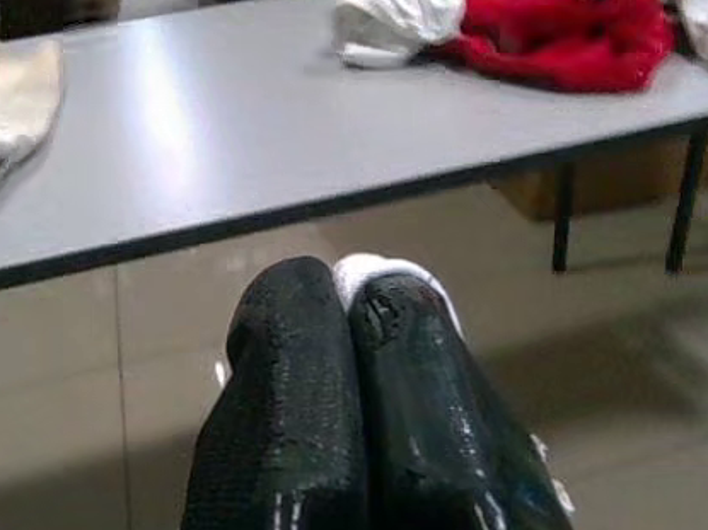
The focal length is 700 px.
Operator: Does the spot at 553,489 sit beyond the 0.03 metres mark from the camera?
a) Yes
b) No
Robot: a) Yes
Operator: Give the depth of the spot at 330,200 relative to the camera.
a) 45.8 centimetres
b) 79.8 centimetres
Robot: a) 45.8 centimetres
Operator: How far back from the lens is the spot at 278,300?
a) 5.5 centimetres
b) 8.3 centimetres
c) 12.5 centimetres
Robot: b) 8.3 centimetres
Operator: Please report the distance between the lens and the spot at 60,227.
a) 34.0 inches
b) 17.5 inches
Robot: b) 17.5 inches
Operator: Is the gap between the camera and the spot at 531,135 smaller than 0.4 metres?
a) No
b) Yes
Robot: a) No
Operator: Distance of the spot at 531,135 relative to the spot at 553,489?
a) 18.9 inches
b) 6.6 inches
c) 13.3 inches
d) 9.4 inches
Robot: a) 18.9 inches
